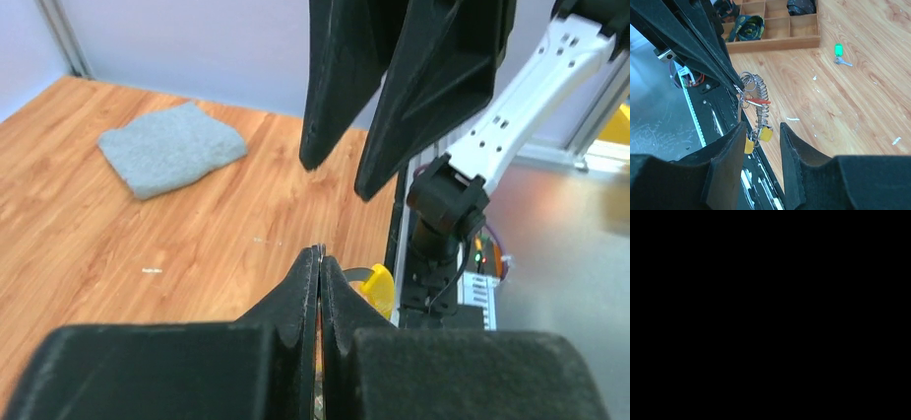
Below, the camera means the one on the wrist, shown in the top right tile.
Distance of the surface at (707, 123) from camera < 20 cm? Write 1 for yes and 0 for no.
0

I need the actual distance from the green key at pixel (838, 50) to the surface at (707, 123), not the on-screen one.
Roughly 44.4 cm in a straight line.

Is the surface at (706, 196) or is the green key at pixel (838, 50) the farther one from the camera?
The green key at pixel (838, 50) is more distant.

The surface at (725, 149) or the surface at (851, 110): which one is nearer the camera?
That's the surface at (725, 149).

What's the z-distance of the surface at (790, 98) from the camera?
About 49.3 cm from the camera.

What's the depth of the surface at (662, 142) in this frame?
51.1 cm from the camera.

